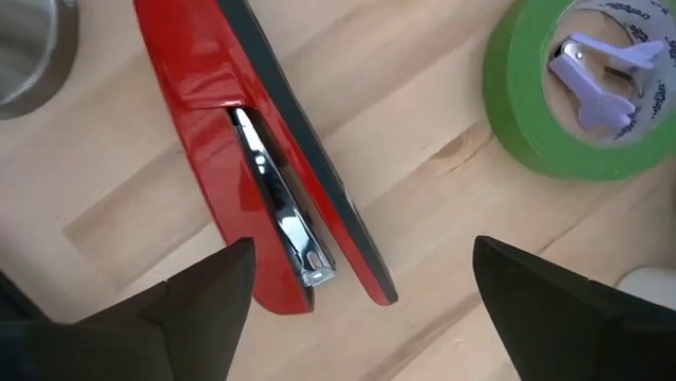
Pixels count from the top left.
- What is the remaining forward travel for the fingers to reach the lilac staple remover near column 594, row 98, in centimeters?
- 9.8 cm
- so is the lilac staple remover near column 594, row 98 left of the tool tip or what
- no
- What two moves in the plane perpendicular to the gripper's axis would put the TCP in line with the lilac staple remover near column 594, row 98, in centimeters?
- 13.3 cm to the right, 3.9 cm up
